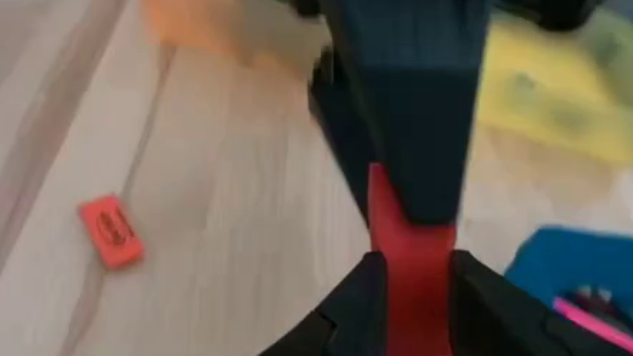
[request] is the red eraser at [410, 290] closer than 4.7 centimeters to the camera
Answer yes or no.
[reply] no
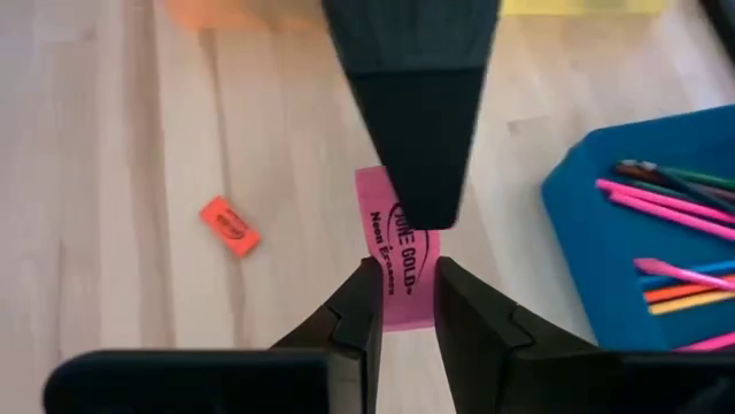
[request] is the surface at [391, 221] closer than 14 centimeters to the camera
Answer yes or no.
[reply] yes
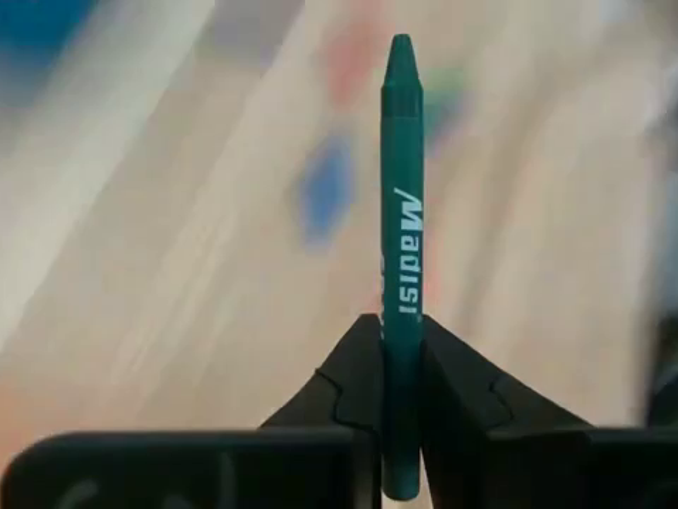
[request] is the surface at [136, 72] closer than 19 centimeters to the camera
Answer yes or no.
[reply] no
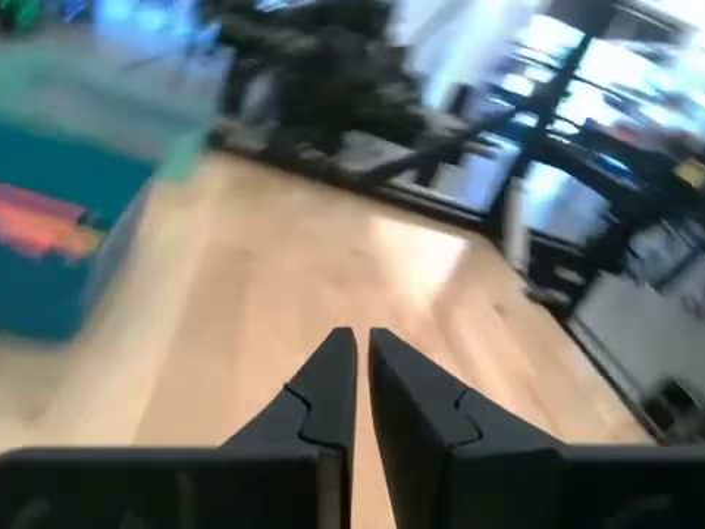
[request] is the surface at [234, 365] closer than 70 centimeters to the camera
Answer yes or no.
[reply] yes
